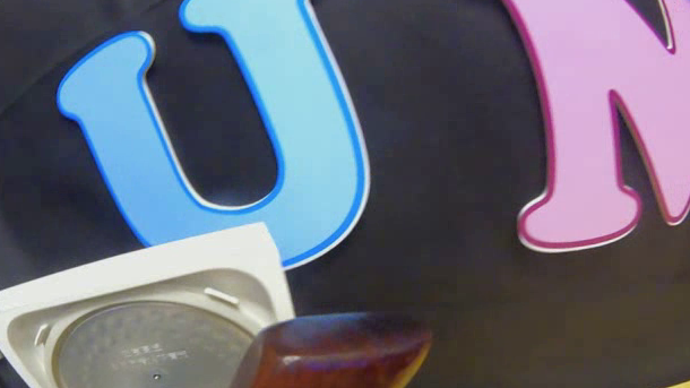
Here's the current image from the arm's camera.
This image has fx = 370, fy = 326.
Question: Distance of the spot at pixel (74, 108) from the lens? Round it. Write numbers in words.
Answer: twenty-eight centimetres

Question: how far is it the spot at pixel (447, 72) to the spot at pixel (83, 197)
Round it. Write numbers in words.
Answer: thirty-six centimetres

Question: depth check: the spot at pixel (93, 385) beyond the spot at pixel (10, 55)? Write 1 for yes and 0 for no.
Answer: 0

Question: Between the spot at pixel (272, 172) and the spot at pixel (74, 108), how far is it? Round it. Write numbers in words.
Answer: twenty-two centimetres

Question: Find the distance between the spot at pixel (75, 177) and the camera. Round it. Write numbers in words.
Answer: thirty centimetres

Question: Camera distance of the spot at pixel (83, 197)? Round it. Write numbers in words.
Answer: thirty-one centimetres

